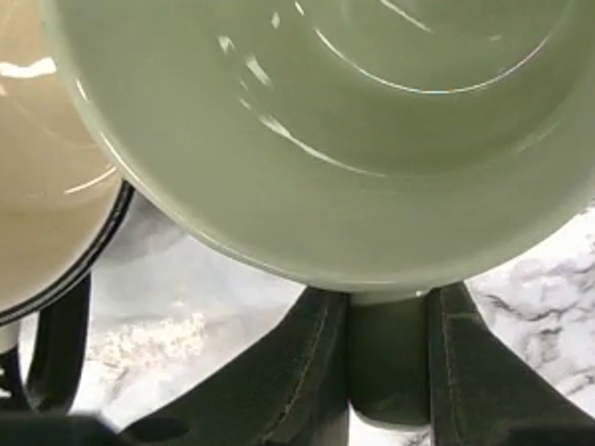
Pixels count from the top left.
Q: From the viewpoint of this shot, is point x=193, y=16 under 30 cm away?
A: Yep.
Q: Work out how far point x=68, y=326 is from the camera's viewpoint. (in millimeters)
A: Approx. 210 mm.
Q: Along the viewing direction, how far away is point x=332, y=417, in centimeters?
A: Approx. 9.8 cm.
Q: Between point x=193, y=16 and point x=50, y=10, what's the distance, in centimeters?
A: Approx. 3.6 cm.
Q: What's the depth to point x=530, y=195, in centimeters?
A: Approx. 11.4 cm.
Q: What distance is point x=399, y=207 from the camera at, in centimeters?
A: Approx. 13.3 cm.
